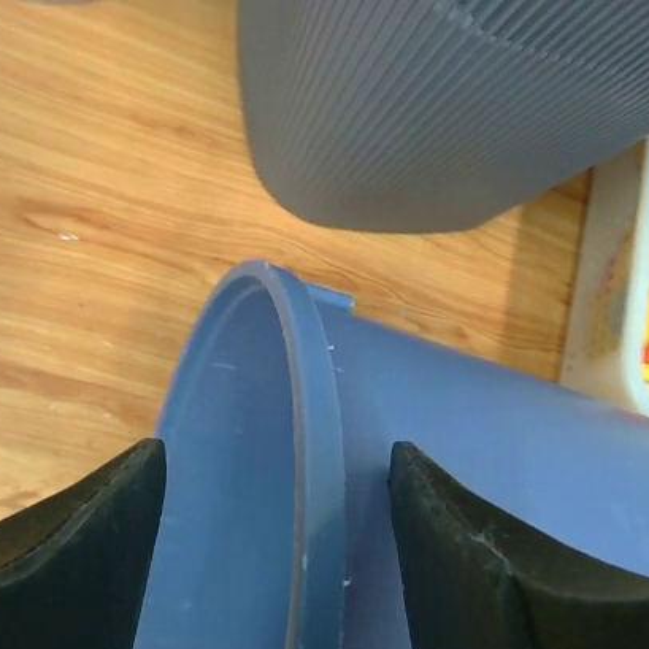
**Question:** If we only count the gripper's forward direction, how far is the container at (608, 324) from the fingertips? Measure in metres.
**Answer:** 0.185m

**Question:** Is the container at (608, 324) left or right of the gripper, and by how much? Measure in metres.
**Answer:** 0.193m right

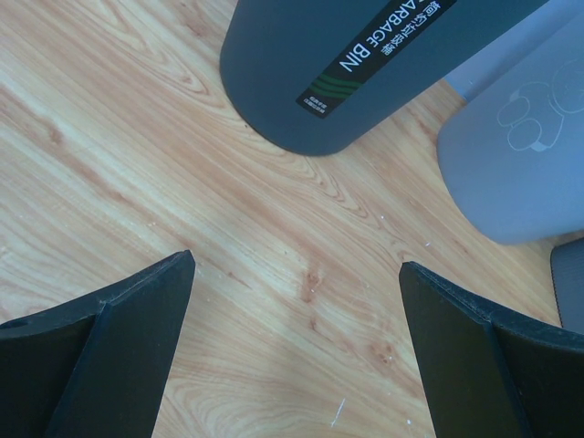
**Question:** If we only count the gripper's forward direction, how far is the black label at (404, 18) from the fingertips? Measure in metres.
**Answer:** 0.132m

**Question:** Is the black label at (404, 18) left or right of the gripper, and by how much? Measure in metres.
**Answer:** 0.057m right

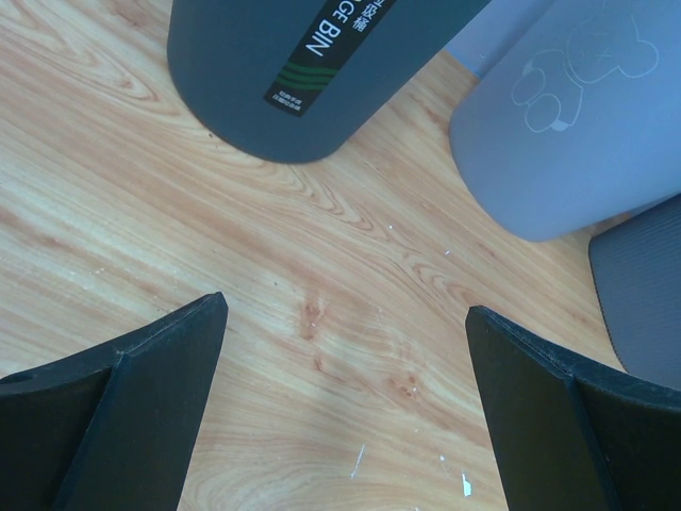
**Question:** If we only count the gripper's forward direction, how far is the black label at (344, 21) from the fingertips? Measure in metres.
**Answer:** 0.138m

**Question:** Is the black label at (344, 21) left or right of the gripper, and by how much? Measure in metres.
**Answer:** 0.004m left

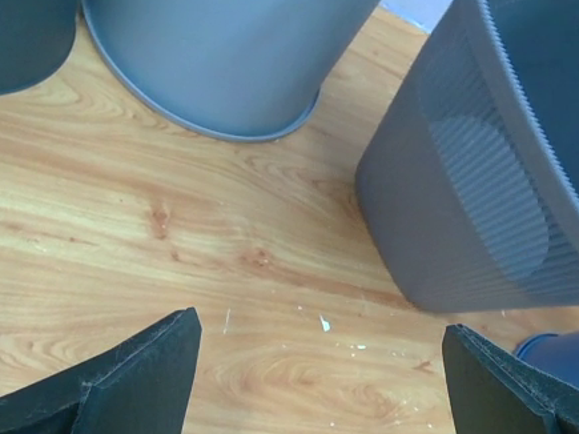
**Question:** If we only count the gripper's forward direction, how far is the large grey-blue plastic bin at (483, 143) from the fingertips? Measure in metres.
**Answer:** 0.188m

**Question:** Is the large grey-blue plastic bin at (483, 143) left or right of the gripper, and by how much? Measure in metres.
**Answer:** 0.098m right

